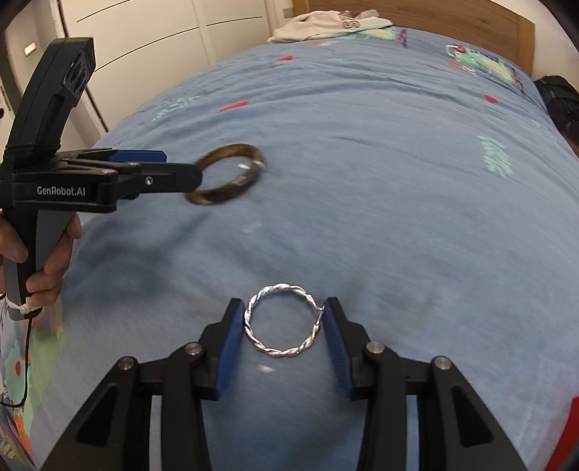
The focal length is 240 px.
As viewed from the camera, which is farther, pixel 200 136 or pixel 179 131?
pixel 179 131

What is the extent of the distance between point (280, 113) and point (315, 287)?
224 millimetres

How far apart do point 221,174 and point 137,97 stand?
1.04m

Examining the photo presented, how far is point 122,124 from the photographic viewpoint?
44.0cm

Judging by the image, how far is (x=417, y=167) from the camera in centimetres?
17.1

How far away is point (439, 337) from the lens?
9.3cm

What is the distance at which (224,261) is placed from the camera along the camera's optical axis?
0.458ft

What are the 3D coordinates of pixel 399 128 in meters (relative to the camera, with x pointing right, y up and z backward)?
(0.118, 0.115, -0.213)

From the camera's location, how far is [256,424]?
0.08 m

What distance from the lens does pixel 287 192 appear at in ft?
0.55

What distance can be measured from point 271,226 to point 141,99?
1138 millimetres

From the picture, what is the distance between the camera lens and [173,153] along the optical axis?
23.9cm

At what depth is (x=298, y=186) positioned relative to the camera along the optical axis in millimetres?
170

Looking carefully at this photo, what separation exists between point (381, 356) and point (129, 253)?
0.19 m

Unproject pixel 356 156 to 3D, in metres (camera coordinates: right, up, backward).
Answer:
(0.057, 0.067, -0.185)

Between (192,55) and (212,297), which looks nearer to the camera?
(212,297)

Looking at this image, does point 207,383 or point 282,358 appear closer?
point 207,383

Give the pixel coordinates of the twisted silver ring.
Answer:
[284,321]

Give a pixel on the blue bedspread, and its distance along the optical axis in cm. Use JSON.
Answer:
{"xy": [383, 184], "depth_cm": 16.1}
